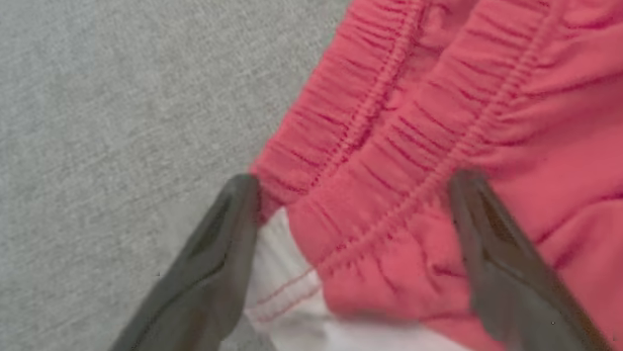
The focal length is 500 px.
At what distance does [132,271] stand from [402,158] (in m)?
0.066

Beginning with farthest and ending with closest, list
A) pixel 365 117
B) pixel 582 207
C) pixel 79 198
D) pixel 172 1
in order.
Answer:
pixel 172 1
pixel 79 198
pixel 365 117
pixel 582 207

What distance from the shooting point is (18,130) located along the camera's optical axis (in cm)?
14.5

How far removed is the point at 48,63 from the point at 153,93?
0.043 m

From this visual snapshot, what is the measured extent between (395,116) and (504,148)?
0.075ft

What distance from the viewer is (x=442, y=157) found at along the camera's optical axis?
9.9 centimetres

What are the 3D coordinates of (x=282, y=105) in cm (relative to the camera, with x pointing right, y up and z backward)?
(-0.7, 1.8, -12.5)

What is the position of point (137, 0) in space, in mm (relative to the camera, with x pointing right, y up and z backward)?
(-56, 56, -159)

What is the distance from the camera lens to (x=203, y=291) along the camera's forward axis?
78 millimetres

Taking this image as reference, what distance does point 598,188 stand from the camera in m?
0.087

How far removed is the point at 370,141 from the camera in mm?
103

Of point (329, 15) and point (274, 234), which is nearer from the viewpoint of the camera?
point (274, 234)

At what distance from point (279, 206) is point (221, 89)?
42mm

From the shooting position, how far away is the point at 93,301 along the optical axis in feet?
0.379

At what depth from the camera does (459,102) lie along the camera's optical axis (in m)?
0.100

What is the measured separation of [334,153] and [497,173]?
0.112 ft

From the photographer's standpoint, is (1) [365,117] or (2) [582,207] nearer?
(2) [582,207]

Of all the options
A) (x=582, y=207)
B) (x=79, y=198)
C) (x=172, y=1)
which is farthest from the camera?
(x=172, y=1)

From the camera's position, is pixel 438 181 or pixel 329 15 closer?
pixel 438 181

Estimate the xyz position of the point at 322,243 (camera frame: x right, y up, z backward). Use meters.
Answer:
(0.002, -0.013, -0.098)

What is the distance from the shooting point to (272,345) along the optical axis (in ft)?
0.331

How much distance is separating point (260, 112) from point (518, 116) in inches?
2.45

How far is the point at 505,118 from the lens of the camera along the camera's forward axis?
9.7cm
